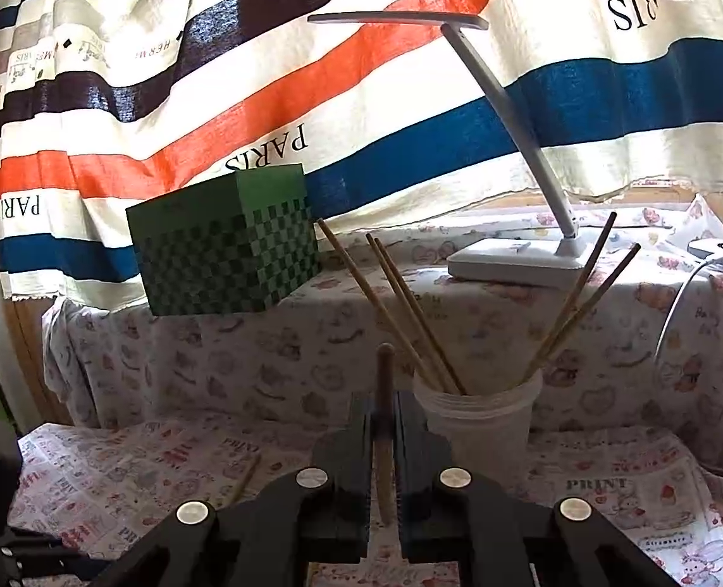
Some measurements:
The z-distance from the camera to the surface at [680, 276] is 24.7 centimetres.
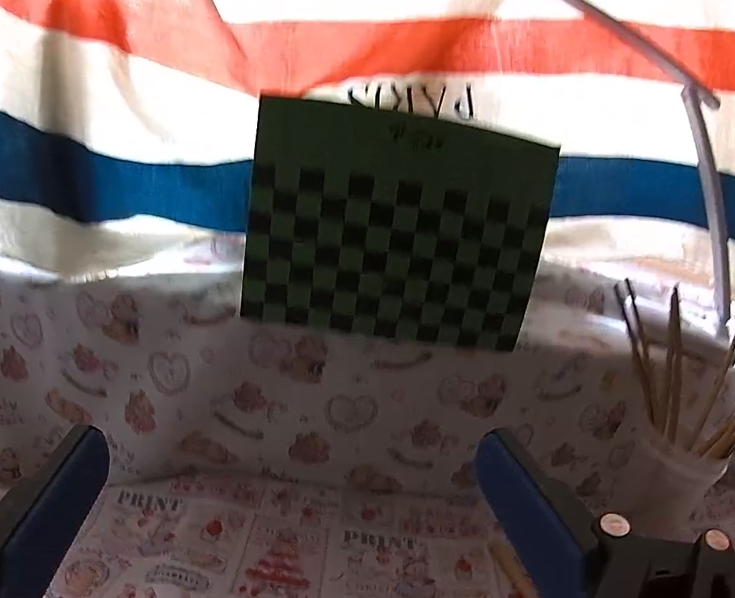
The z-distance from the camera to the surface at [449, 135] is 22.3 centimetres.
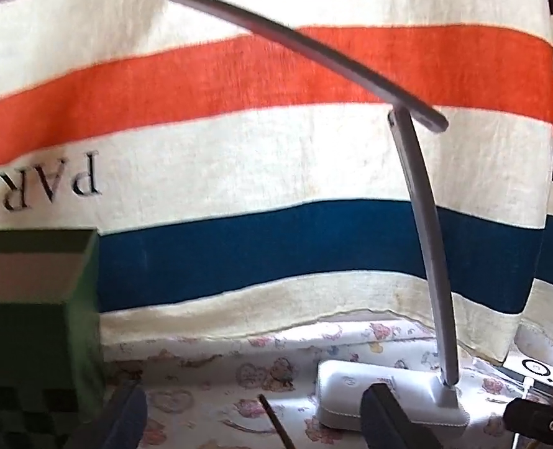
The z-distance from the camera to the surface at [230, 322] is 30.3 centimetres.
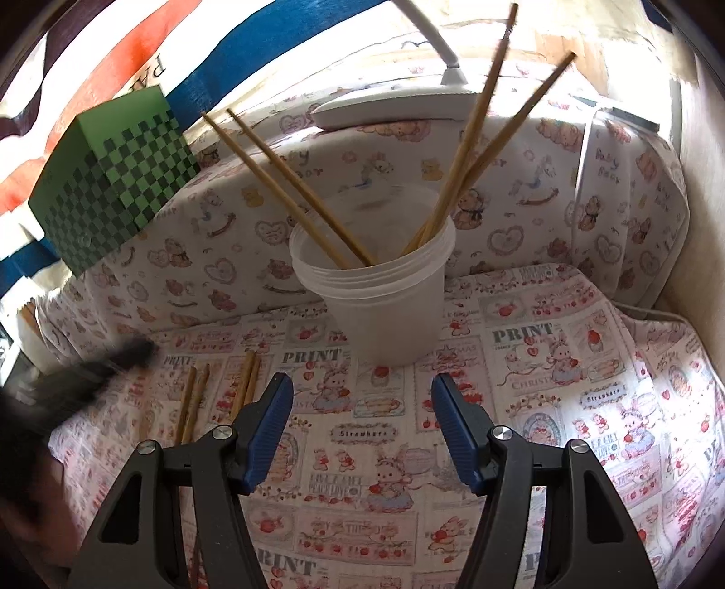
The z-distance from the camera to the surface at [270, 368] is 23.0 centimetres.
